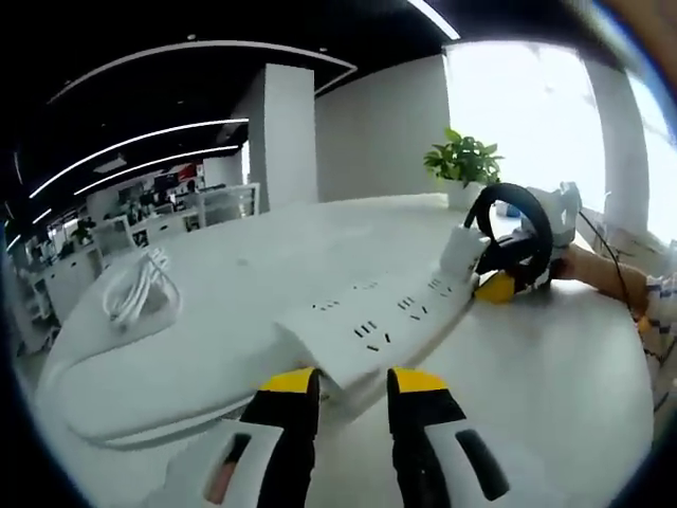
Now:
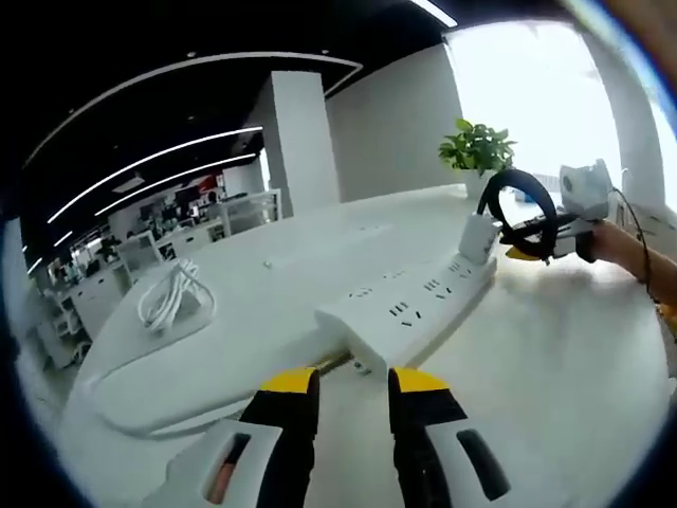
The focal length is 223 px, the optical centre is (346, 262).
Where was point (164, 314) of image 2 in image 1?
[130, 308]
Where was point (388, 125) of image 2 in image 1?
[374, 129]
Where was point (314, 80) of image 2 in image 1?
[307, 77]
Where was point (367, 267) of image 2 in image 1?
[344, 272]
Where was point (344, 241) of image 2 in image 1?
[320, 243]
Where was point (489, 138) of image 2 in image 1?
[476, 151]
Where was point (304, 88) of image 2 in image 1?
[295, 84]
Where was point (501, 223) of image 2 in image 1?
[489, 239]
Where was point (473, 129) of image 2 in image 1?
[462, 141]
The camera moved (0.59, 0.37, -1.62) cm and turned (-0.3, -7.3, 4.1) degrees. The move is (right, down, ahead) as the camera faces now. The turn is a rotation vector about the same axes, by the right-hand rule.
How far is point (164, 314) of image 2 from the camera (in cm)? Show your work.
Match in image 1: (130, 308)
Lens distortion: too large to triangulate
Depth ~ 21.7 cm
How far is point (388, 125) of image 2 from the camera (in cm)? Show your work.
Match in image 1: (374, 129)
Lens distortion: too large to triangulate
Depth ~ 219.1 cm
